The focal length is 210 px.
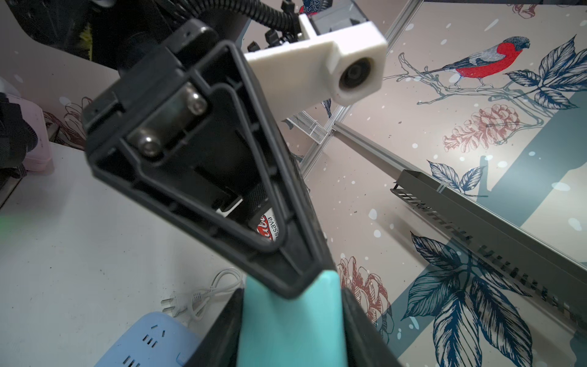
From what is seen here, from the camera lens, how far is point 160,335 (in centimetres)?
25.2

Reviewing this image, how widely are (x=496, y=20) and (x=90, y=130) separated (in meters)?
0.968

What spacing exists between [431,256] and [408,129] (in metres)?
0.380

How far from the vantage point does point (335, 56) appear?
0.108 meters

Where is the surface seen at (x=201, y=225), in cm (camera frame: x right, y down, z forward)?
(-3.0, 1.4, 6.7)

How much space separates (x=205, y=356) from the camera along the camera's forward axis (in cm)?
5.9

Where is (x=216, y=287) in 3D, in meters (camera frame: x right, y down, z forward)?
(-0.144, 0.190, 0.391)

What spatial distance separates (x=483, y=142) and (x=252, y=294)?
0.731m

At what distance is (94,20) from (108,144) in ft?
0.405

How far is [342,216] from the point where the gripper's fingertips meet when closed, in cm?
70.9

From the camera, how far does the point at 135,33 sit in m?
0.153

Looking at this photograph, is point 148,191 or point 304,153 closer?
point 148,191

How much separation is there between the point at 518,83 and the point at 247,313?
2.699 ft

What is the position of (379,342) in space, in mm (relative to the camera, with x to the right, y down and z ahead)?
(27, 47, 64)

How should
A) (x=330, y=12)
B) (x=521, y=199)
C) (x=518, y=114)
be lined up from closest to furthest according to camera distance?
(x=330, y=12) < (x=521, y=199) < (x=518, y=114)

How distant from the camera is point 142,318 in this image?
255 millimetres

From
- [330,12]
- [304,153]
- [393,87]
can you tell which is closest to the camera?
[330,12]

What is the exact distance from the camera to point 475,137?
574 millimetres

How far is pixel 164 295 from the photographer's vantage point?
321 mm

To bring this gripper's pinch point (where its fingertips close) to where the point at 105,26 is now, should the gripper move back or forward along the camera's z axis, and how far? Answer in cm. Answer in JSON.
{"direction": "forward", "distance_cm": 4.4}

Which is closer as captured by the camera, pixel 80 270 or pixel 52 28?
pixel 52 28

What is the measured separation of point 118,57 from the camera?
0.489ft

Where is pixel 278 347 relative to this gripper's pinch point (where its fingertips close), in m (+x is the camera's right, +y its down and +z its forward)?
(-0.004, 0.008, -0.018)

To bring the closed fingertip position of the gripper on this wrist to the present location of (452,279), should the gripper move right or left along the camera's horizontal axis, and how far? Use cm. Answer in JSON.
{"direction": "right", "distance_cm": 41.0}

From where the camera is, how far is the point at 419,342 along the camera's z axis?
53.0cm
